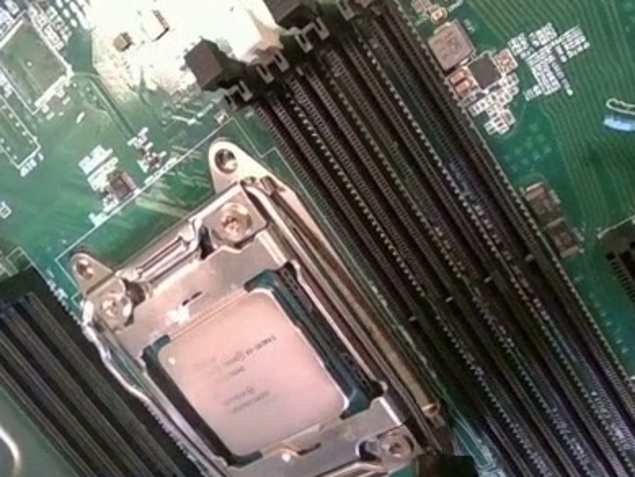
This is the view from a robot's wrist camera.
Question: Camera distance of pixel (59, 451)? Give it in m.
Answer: Maybe 0.206 m.

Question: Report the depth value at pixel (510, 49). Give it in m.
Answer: Depth: 0.125 m.

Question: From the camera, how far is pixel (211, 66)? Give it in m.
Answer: I'd say 0.127 m.

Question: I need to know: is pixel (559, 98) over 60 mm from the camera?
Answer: yes

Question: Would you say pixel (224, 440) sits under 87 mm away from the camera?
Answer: no

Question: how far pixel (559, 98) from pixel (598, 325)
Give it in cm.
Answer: My estimate is 5.0 cm.

